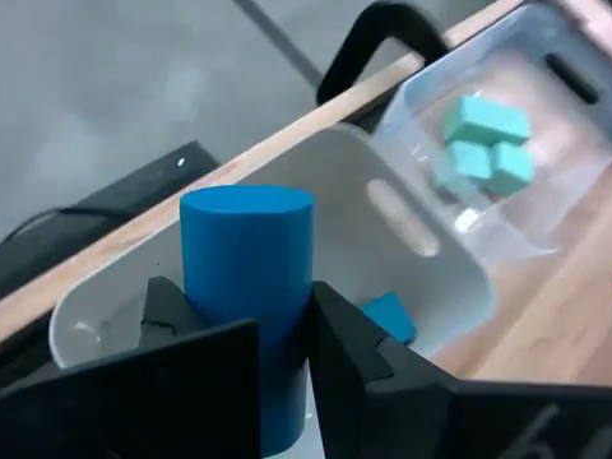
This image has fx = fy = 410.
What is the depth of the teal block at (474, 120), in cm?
33.2
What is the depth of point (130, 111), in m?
1.256
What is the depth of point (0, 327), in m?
0.231
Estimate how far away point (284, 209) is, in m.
0.081
